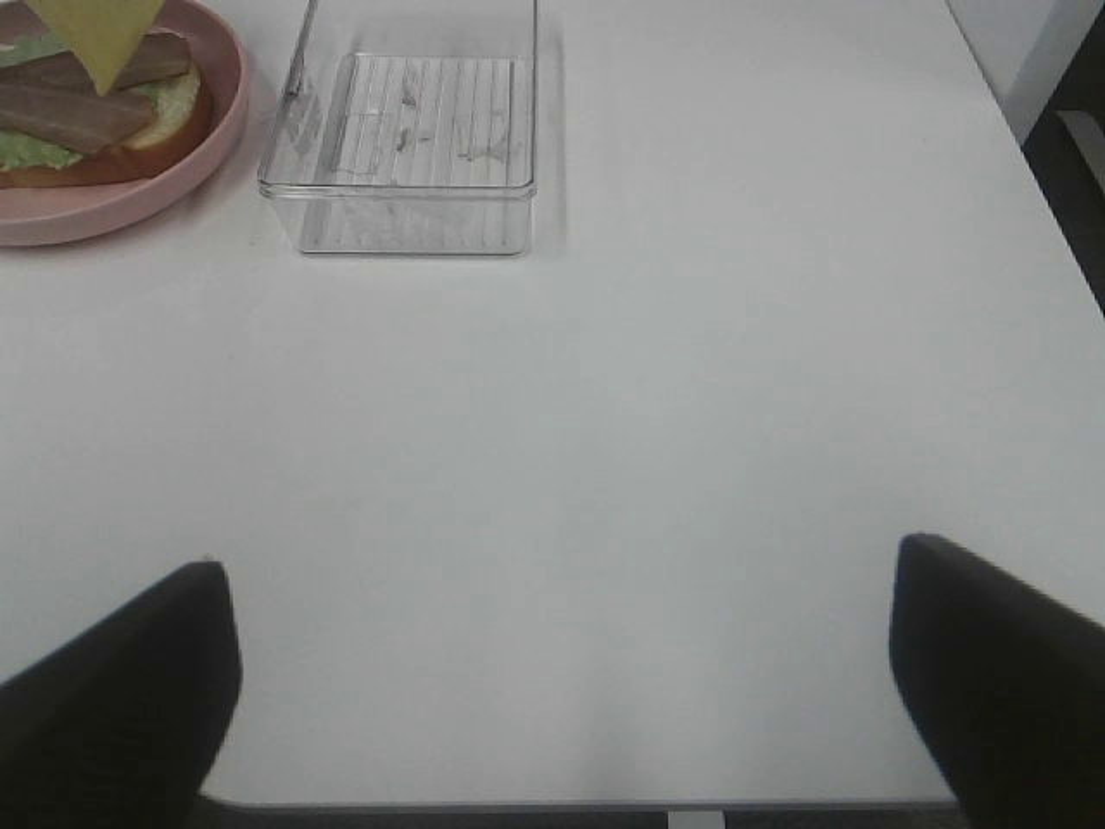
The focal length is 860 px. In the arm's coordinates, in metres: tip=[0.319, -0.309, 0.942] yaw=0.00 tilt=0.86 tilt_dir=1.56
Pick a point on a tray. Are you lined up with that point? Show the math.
Tray: pixel (406, 130)
Spot straight below the gripper: (529, 761)
Gap right in the picture: about -0.073 m
Gap up in the picture: about 0.341 m
Picture right, in the arm's axes = (cos(yaw), sin(yaw)) = (cos(0.00), sin(0.00)) = (1.000, 0.000)
Picture up, in the arm's axes = (-sin(yaw), cos(yaw)) = (0.000, 1.000)
Move = gap right * picture right + gap up * picture up = -0.073 * (1.000, 0.000) + 0.341 * (0.000, 1.000) = (-0.073, 0.341) m
Target = tip + move = (0.319, -0.309) + (-0.073, 0.341) = (0.246, 0.032) m
Distance to move = sqrt((-0.073)^2 + 0.341^2) = 0.349 m
Lined up (within 0.02 m)? 0.349 >= 0.02, so no
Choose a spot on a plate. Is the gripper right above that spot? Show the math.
Plate: pixel (156, 190)
Spot straight below the gripper: (529, 761)
Gap right in the picture: about -0.191 m
Gap up in the picture: about 0.269 m
Picture right, in the arm's axes = (cos(yaw), sin(yaw)) = (cos(0.00), sin(0.00)) = (1.000, 0.000)
Picture up, in the arm's axes = (-sin(yaw), cos(yaw)) = (0.000, 1.000)
Move = gap right * picture right + gap up * picture up = -0.191 * (1.000, 0.000) + 0.269 * (0.000, 1.000) = (-0.191, 0.269) m
Target = tip + move = (0.319, -0.309) + (-0.191, 0.269) = (0.128, -0.040) m
Distance to move = sqrt((-0.191)^2 + 0.269^2) = 0.330 m
Lined up (within 0.02 m)? 0.330 >= 0.02, so no
